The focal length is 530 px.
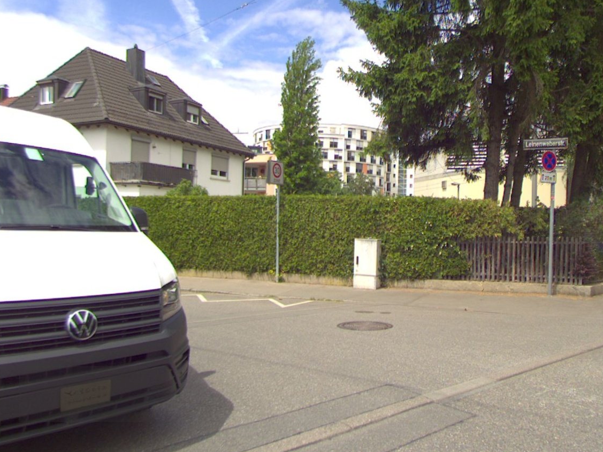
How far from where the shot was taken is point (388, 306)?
9.81 m

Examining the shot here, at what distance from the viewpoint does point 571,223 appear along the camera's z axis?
11184 mm

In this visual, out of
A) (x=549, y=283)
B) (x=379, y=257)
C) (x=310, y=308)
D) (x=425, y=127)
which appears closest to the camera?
(x=310, y=308)

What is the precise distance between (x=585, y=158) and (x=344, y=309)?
26.6ft

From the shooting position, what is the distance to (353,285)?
13.0m

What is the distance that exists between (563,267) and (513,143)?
379cm

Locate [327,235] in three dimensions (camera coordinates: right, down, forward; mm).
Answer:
(691, 232, 13642)

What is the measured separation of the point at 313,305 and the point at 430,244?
3641mm

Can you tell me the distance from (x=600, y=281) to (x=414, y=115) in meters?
5.57

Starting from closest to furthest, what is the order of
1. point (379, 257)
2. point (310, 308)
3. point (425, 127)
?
point (310, 308), point (379, 257), point (425, 127)

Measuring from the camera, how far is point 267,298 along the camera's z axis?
11449 mm

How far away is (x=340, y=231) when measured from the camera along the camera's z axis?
1344 centimetres

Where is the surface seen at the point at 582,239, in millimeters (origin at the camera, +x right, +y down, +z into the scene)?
(5933, 278, 10901)

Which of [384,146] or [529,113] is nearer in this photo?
[529,113]

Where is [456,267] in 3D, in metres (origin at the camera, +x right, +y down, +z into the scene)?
(3.60, 0.92, 12.10)

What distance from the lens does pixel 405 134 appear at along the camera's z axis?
14.3 meters

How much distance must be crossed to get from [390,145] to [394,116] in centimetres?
74

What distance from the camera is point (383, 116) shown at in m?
14.1

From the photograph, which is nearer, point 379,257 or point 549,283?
point 549,283

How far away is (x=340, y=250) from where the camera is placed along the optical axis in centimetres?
1349

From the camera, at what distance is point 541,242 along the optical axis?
11.3 metres

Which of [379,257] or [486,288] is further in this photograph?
[379,257]

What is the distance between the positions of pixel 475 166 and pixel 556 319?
347 inches
